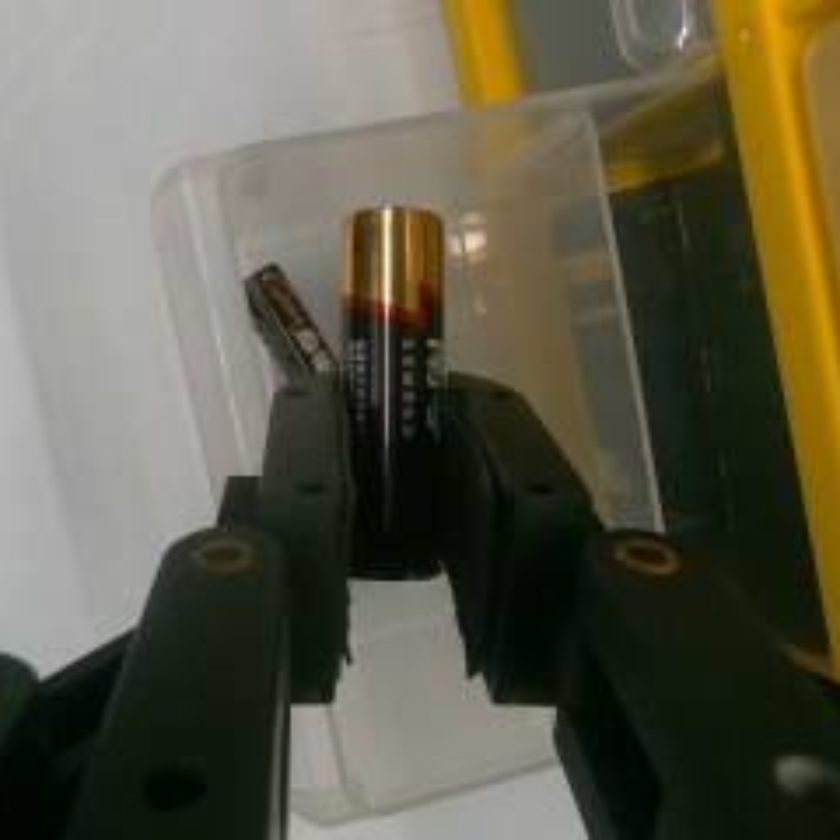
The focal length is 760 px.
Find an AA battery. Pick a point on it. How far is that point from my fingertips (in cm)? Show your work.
Where the fingertips would meet: at (391, 464), depth ~ 11.2 cm
AA battery: at (407, 498), depth ~ 10.3 cm
Ahead = object depth - fingertip depth = 10.3 - 11.2 = -0.9 cm
Right of the fingertips ~ 0.2 cm
Down from the fingertips ~ 0.4 cm
Total distance = sqrt(ahead**2 + right**2 + down**2) = sqrt((-0.9)**2 + 0.2**2 + 0.4**2) = 1.0 cm
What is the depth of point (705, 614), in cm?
6.4
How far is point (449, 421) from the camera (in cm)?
9.9
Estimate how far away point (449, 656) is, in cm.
24.5
